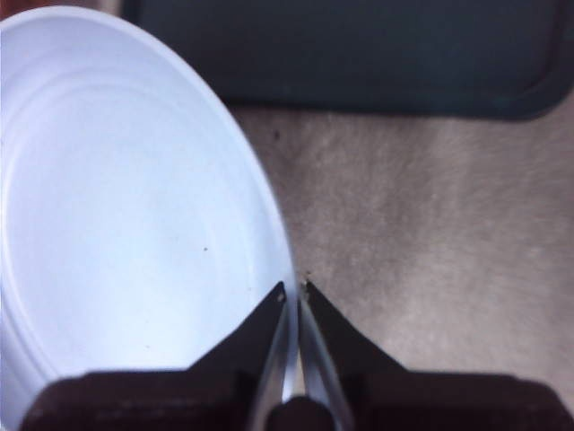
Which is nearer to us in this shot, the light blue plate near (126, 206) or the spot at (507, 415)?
The spot at (507, 415)
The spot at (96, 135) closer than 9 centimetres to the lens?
No
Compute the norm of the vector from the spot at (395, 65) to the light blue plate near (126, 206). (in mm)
About 151 millimetres
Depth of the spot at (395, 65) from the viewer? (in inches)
About 8.4 inches
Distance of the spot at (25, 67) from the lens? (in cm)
About 16.0 centimetres
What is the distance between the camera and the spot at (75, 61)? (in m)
About 0.155 metres
